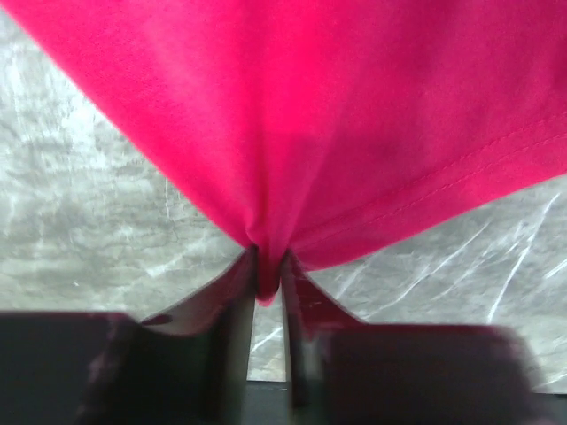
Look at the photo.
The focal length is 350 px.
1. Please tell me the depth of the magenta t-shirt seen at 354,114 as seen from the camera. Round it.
11 cm or so.
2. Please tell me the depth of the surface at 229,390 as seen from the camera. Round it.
8 cm or so.
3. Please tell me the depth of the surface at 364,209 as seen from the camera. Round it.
14 cm or so.
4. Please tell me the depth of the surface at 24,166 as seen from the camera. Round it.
13 cm or so.
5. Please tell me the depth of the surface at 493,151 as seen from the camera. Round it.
12 cm or so.
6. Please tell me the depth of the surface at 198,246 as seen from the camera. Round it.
15 cm or so.
